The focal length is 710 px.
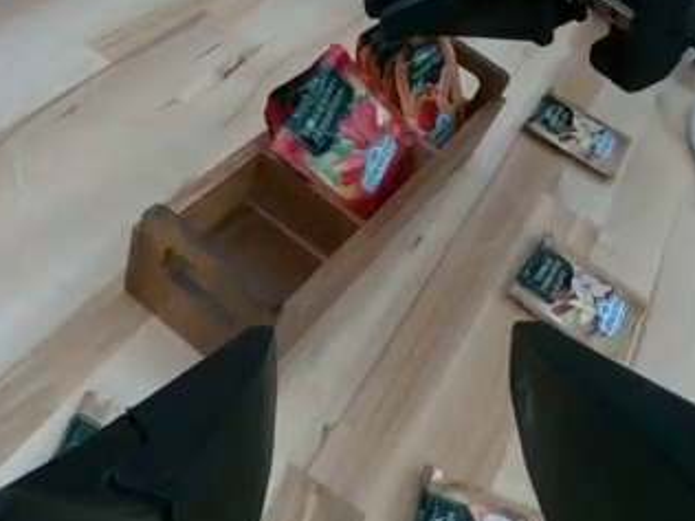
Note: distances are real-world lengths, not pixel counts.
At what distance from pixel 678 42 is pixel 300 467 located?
239mm

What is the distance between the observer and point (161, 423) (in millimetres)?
73

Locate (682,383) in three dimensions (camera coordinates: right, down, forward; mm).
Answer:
(192, 70, 412)

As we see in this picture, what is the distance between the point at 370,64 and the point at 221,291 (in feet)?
0.55

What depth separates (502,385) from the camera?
14.67 inches

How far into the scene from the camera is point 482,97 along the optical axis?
0.44m

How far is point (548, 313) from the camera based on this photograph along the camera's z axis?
16.10 inches

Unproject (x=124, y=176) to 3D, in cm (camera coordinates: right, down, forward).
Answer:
(-11.9, -4.5, 37.7)

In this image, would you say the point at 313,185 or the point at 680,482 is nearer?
the point at 680,482

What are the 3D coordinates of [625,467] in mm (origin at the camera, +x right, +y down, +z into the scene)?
(28, 21, 74)

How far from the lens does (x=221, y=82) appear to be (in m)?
0.45

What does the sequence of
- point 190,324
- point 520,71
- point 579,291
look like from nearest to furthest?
point 190,324 → point 579,291 → point 520,71

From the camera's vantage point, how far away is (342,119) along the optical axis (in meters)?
0.36

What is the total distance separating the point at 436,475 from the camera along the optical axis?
12.93 inches

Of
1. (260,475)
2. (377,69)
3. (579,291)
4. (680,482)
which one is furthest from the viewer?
(579,291)

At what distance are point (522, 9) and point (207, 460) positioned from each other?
0.31 meters

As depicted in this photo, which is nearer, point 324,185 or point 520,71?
point 324,185

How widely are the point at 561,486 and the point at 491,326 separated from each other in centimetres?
31.0

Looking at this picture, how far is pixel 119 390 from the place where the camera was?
1.009ft

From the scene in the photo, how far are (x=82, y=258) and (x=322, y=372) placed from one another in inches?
5.02

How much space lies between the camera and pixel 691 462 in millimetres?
65
